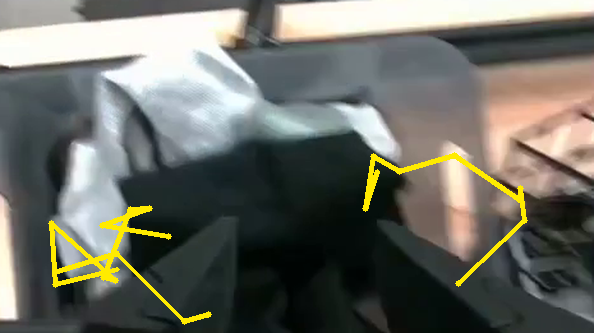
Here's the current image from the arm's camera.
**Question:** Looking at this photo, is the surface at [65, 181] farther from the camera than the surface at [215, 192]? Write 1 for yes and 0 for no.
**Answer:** 1

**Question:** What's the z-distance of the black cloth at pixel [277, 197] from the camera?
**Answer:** 16.3 cm

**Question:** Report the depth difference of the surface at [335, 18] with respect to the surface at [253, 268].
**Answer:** 7.1 cm

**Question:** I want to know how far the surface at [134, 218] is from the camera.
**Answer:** 16.1 cm

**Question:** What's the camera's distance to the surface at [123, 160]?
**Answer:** 16.9 cm

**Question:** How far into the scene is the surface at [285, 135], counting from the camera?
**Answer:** 16.7 cm

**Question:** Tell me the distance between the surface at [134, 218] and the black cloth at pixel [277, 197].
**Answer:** 5.8 cm

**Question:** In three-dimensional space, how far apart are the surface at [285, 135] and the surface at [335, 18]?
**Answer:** 10.1 cm

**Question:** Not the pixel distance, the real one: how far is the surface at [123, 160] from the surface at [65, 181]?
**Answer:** 6.1 cm

